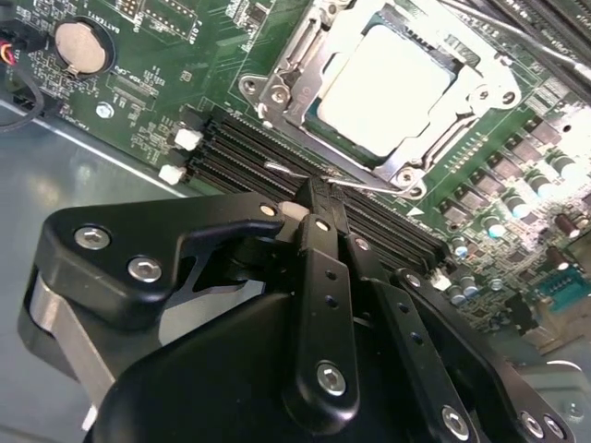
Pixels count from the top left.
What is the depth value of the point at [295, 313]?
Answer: That's 0.078 m.
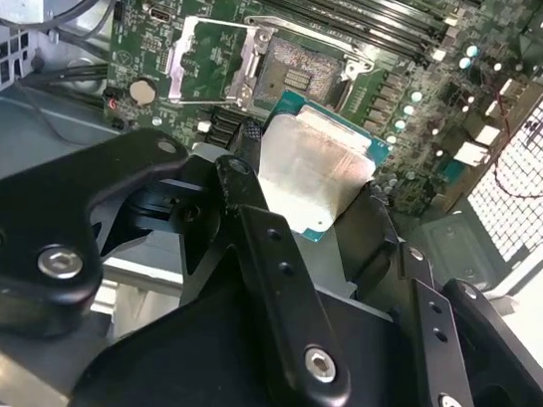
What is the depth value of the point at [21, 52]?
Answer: That's 0.297 m.
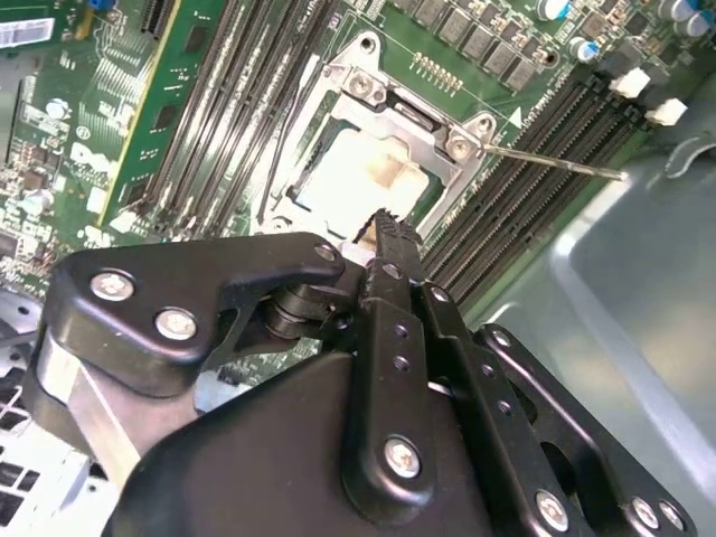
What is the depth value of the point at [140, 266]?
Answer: That's 0.075 m.
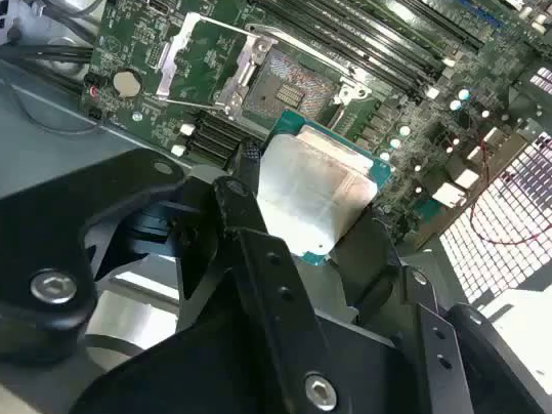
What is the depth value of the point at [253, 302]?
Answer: That's 0.074 m.
